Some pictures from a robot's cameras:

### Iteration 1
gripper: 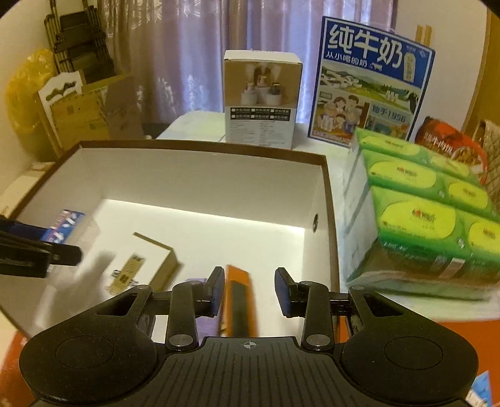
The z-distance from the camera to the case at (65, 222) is 184 mm.
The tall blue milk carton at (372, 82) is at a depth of 352 mm.
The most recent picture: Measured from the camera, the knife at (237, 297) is 229 mm away.

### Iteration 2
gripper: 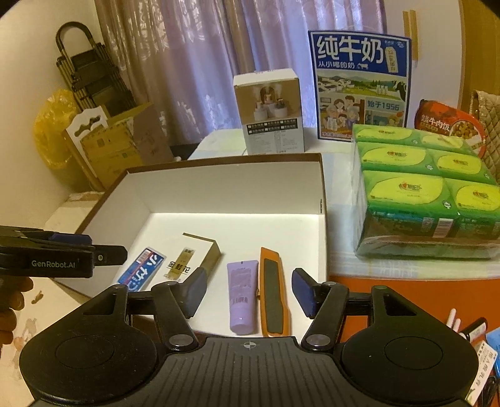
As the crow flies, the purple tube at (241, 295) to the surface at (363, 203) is 197 mm.
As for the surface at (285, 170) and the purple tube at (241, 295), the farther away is the surface at (285, 170).
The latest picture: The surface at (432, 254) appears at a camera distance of 257 mm.
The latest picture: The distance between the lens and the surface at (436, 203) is 225 mm.
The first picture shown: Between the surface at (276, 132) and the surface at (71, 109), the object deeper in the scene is the surface at (71, 109).
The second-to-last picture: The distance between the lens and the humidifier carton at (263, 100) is 377 mm.
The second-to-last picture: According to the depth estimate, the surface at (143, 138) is 1123 mm from the camera.
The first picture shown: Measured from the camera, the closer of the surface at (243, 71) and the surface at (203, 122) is the surface at (243, 71).
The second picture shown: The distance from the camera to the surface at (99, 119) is 1161 mm.
